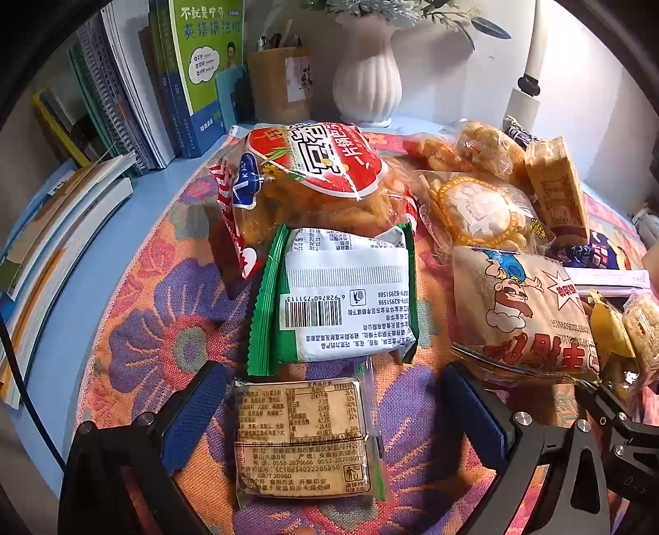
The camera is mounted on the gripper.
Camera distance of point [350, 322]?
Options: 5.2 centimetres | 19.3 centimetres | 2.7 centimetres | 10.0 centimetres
10.0 centimetres

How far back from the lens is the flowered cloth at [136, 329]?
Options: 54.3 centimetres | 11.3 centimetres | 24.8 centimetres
11.3 centimetres

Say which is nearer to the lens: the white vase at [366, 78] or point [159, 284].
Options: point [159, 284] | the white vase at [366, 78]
point [159, 284]

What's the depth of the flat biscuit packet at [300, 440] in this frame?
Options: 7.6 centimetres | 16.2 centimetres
7.6 centimetres

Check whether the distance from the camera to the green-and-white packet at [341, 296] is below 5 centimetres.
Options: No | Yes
No

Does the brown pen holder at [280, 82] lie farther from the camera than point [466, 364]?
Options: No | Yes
Yes

